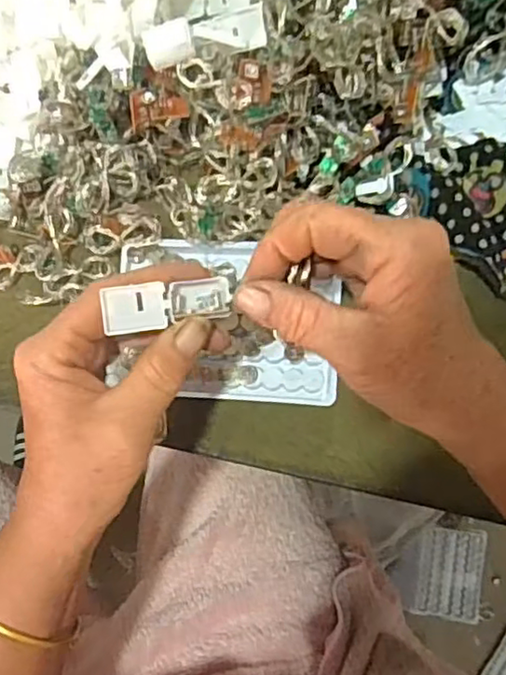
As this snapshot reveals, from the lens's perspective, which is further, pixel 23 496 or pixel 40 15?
pixel 40 15

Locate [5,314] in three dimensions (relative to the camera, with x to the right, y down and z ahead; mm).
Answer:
(-154, -13, 381)

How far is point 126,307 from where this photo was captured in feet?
0.877

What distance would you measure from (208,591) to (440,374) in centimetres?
28.9

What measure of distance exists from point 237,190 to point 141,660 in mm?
333

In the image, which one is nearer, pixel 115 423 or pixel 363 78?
pixel 115 423

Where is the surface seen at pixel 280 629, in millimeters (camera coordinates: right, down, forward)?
(21, 216, 439)

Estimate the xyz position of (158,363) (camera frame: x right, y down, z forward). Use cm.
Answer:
(-4.0, 1.2, 26.1)

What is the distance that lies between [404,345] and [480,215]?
159 mm

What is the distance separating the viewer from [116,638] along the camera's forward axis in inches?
17.38

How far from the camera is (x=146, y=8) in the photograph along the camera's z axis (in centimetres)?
37.2

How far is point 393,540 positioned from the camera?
0.847 meters

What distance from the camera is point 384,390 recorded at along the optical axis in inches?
10.44

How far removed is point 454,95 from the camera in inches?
16.37

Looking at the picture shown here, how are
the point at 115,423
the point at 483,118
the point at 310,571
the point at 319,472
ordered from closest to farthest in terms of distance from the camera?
1. the point at 115,423
2. the point at 319,472
3. the point at 483,118
4. the point at 310,571

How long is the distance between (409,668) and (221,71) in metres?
0.410

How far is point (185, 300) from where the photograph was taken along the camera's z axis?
11.17 inches

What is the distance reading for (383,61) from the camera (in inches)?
15.33

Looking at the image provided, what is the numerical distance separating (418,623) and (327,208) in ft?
2.965

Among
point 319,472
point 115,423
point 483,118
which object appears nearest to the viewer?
point 115,423

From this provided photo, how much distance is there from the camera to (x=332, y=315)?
26.6 centimetres

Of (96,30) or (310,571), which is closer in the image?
(96,30)

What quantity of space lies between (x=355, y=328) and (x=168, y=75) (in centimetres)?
20.4
